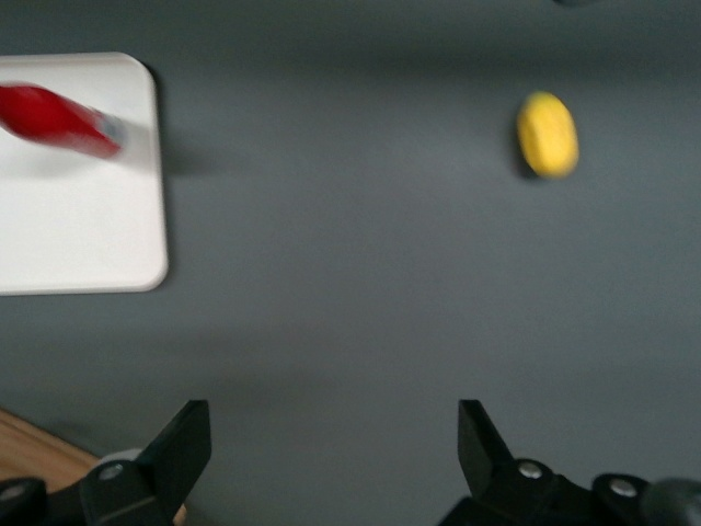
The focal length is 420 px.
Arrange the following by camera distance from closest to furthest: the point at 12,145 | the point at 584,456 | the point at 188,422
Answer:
1. the point at 188,422
2. the point at 12,145
3. the point at 584,456

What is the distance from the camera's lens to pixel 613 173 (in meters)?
0.498

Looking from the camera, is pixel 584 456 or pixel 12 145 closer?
pixel 12 145

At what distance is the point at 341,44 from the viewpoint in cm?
47.8

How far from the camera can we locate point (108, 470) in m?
0.099

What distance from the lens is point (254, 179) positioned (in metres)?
0.490

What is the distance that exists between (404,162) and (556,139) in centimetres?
16.3

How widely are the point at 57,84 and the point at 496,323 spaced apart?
1.906 ft

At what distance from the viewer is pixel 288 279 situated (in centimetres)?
50.2

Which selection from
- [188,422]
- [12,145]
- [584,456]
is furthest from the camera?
[584,456]

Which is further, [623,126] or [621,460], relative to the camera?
[621,460]

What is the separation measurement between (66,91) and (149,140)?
0.107m

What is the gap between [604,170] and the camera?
1.630ft

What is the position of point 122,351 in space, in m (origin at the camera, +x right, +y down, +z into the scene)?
(-0.282, 0.106, 0.506)

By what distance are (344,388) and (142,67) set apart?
441 millimetres

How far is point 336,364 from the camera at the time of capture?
0.513m

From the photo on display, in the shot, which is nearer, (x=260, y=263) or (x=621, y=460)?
(x=260, y=263)

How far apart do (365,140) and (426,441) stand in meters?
0.373

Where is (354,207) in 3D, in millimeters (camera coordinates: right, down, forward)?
(-1, -66, 495)

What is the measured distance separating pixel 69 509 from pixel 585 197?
54.5cm

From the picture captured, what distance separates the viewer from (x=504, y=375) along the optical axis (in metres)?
0.518

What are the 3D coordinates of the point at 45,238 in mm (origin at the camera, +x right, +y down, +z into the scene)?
(-363, -30, 490)

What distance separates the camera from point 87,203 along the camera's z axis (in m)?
0.487
